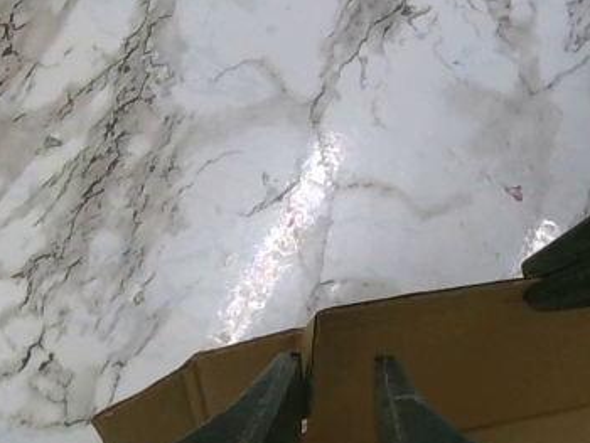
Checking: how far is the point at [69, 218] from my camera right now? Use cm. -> 25.1 centimetres
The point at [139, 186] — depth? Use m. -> 0.258 metres
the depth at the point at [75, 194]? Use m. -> 0.255 metres
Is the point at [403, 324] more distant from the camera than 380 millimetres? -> No
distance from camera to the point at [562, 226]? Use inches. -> 10.4 inches
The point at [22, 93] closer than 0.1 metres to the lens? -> No
